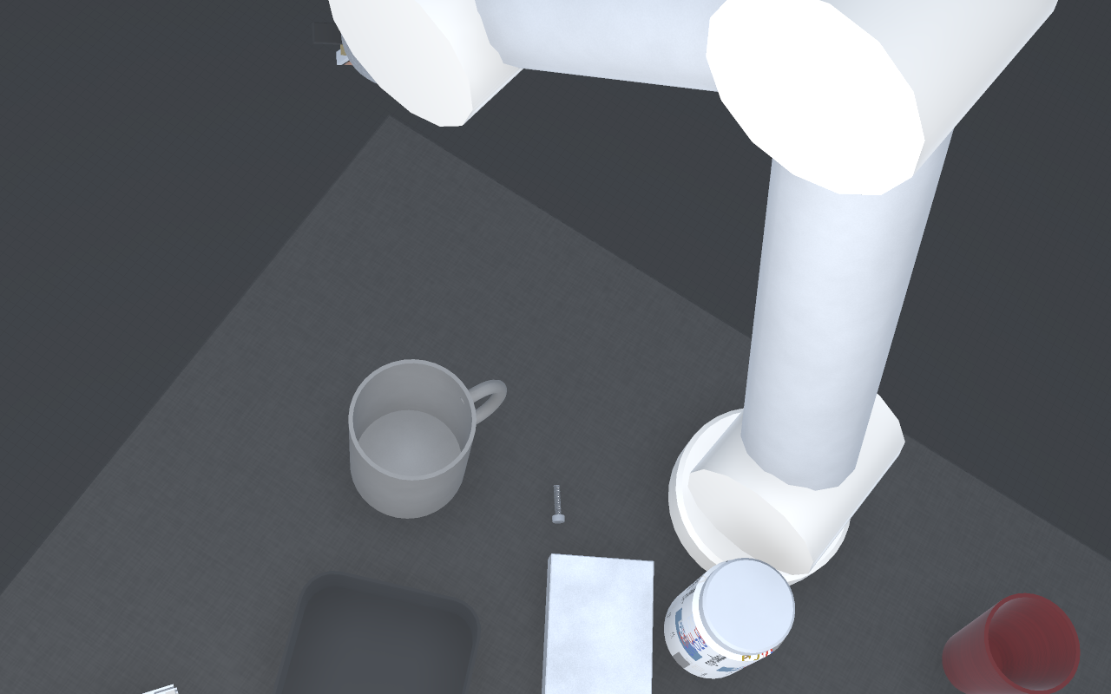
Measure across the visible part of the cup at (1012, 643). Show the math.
True span ≈ 9.9 cm
Edges: (945, 643), (1079, 643)
Span in pixels = 1079 - 945 = 134 px
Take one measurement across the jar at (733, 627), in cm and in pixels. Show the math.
True span ≈ 6.9 cm
Edges: (705, 572), (752, 662)
Span in pixels = √((752 - 705)² + (662 - 572)²) = 102 px
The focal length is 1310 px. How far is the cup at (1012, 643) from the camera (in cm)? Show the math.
Depth = focal length · true span / span in pixels = 1310 · 9.9 / 134 = 96.8 cm
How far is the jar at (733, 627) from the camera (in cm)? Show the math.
Depth = focal length · true span / span in pixels = 1310 · 6.9 / 102 = 88.6 cm
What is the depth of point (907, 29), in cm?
49.6
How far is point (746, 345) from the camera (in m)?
1.08
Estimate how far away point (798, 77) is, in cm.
53.6
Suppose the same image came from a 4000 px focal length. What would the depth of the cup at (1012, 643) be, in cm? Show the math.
Depth = focal length · true span / span in pixels = 4000 · 9.9 / 134 = 295.5 cm
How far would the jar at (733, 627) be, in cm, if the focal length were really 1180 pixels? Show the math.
Depth = focal length · true span / span in pixels = 1180 · 6.9 / 102 = 79.8 cm
